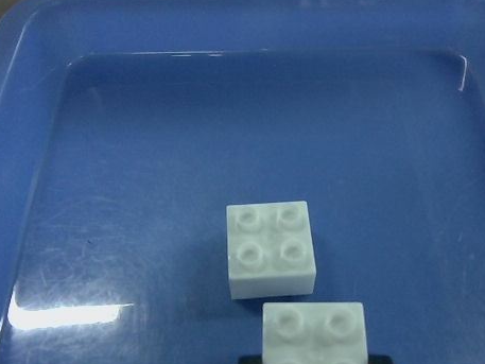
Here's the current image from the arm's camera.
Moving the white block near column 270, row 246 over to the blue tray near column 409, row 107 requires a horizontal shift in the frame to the right.
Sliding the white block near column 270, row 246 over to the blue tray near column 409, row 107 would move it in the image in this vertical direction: up.
